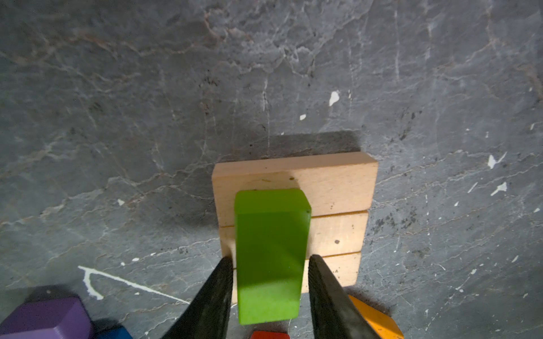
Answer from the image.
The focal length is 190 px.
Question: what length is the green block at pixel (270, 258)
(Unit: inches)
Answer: about 2.4 inches

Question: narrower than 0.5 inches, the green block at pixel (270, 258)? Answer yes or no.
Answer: no

